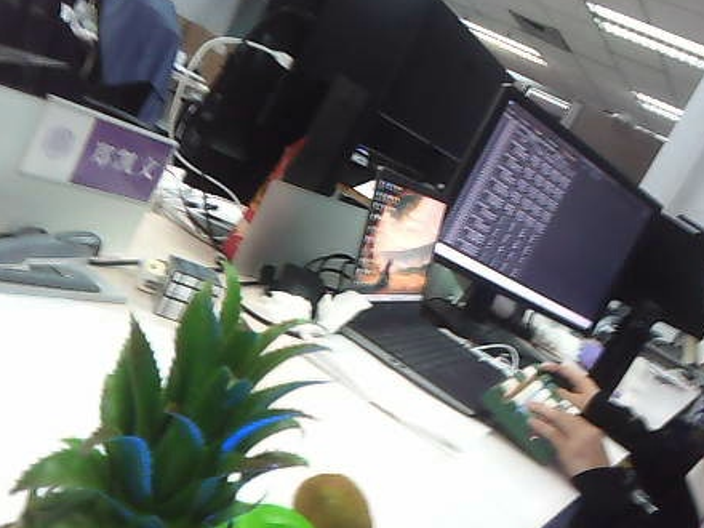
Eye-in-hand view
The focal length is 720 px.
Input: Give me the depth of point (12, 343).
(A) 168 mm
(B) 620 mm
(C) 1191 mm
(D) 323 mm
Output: B
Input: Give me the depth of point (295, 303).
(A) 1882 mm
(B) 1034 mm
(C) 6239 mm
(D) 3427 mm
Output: B
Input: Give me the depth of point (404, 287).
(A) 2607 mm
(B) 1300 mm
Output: B
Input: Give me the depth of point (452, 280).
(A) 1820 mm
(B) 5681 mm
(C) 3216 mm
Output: A
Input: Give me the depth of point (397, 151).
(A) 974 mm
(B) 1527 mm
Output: B
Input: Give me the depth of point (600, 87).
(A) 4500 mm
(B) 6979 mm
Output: B
